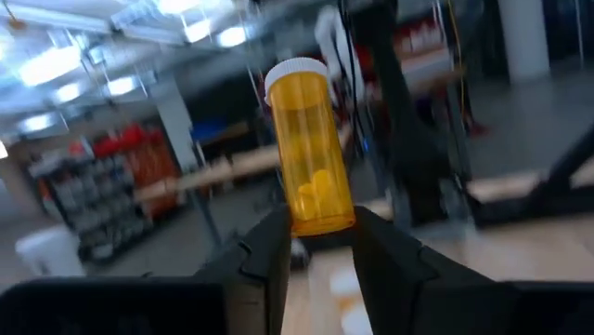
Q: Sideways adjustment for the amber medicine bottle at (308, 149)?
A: Left by 7 mm
